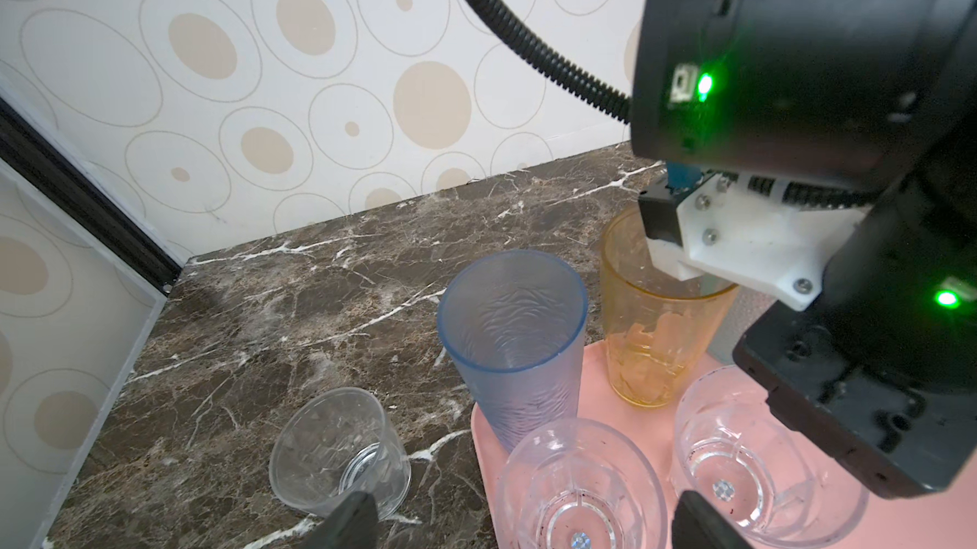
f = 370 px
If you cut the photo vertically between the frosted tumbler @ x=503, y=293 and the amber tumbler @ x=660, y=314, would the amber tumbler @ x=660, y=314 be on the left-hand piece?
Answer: No.
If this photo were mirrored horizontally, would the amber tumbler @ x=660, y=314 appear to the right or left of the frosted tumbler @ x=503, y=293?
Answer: Left.
